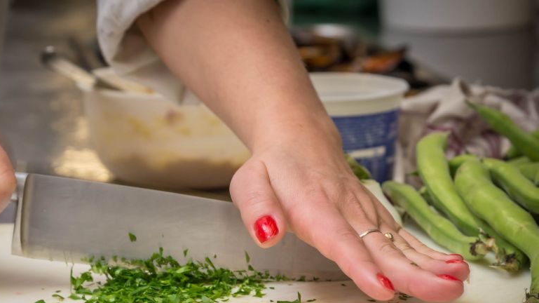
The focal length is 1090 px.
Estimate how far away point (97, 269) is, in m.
0.669
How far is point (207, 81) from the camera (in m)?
0.722
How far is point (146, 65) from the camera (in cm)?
79.9
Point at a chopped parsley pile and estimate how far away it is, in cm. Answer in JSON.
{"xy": [160, 284], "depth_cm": 65.4}
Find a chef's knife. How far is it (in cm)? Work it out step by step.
Position in the image: (152, 227)
Edge pixels: (17, 207), (337, 266)
Apparent span = √((337 − 17)² + (266 − 207)²) = 325 px
Actual span ≈ 19.7 cm
Depth = focal length × actual span ÷ apparent span = 1090 × 19.7 ÷ 325 = 66.1 cm
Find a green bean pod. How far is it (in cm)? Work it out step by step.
Position in the image: (455, 203)
Edge pixels: (418, 142), (511, 270)
Apparent span = √((511 − 418)² + (270 − 142)²) = 158 px
Actual span ≈ 10.7 cm
Depth = focal length × actual span ÷ apparent span = 1090 × 10.7 ÷ 158 = 73.8 cm
